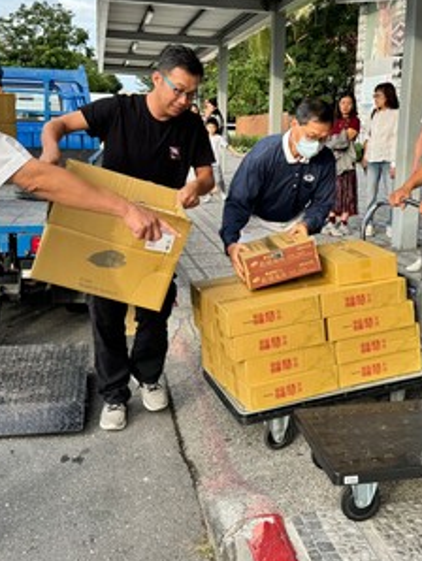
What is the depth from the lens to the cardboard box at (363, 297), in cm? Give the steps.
Edge pixels: (320, 304), (406, 289)
True size parallel to the image plane ≈ 40.3 cm
Apparent size = sqrt((406 - 320)^2 + (304 - 289)^2) = 87 px
Focal length ≈ 670 px
Distance from the camera = focal length * true size / apparent size = 670 * 40.3 / 87 = 310.4 cm
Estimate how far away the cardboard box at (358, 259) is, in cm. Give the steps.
Edge pixels: (322, 267), (396, 257)
True size parallel to the image plane ≈ 35.1 cm
Apparent size = sqrt((396 - 322)^2 + (267 - 257)^2) = 75 px
Distance from the camera = focal length * true size / apparent size = 670 * 35.1 / 75 = 313.6 cm
